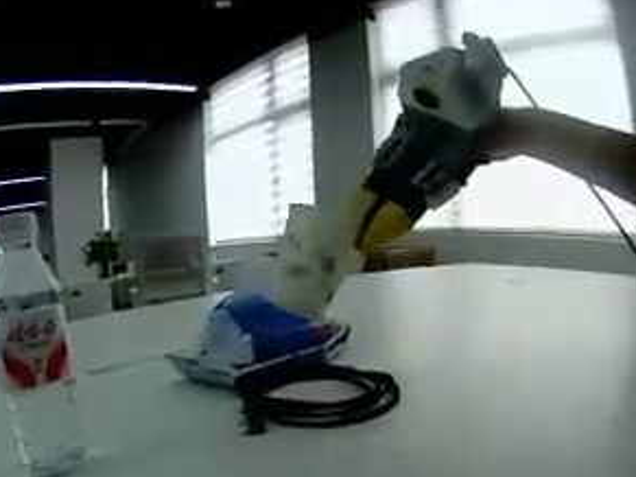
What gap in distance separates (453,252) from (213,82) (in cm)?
362.2

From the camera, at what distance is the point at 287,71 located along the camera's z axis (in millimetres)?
4215

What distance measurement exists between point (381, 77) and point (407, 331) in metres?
3.055

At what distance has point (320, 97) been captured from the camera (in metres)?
3.847

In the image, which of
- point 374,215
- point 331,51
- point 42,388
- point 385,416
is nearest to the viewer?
point 42,388

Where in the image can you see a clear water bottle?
(36, 373)

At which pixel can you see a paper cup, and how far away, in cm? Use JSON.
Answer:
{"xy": [304, 270], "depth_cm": 38.2}

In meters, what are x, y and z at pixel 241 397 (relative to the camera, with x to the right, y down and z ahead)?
(-0.069, 0.136, 0.383)

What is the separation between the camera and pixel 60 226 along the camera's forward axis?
5345 mm

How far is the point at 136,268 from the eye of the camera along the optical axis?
2.868 meters

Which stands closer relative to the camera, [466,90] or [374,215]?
[466,90]

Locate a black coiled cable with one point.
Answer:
[320,394]

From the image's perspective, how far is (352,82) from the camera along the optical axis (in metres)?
3.536

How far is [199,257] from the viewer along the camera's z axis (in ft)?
9.765

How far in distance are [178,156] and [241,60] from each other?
5.230ft

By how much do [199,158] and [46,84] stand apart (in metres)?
2.029

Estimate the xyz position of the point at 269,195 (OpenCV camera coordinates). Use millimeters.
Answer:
(-460, -417, 4432)

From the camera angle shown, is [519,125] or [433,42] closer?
[519,125]

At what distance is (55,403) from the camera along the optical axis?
0.843ft

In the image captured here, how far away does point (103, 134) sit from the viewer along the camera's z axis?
238.54 inches

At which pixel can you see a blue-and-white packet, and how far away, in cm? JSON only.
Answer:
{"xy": [252, 338], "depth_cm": 45.0}
